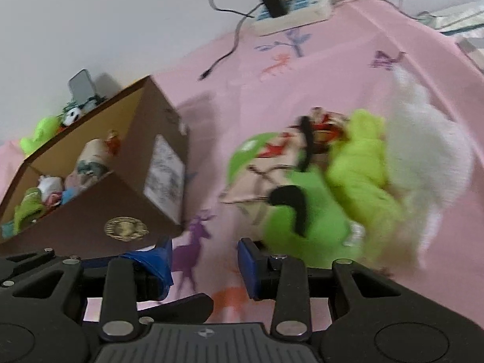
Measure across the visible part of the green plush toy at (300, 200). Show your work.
Real size ≈ 6.0 cm
Opposite edges: (261, 237), (324, 179)
Size in the image = √((324 - 261)² + (237 - 179)²) = 86 px
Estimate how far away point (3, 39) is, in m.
0.605
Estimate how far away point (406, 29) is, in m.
0.324
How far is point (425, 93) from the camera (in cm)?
17.1
